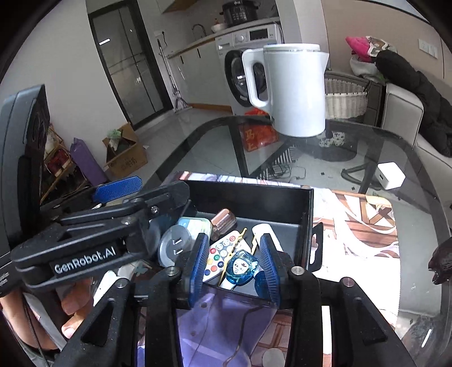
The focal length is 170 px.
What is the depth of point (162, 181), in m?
0.387
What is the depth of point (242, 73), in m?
1.112
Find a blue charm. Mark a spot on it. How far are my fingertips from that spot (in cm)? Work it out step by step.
Where the fingertips would meet: at (235, 243), depth ≈ 12.9 cm
Blue charm: at (240, 268), depth ≈ 17.0 cm
Ahead = object depth - fingertip depth = 17.0 - 12.9 = 4.1 cm
Right of the fingertips ≈ 0.5 cm
Down from the fingertips ≈ 4.0 cm
Total distance = √(ahead² + right² + down²) = √(4.1² + 0.5² + 4.0²) = 5.7 cm
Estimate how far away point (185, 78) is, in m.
1.803
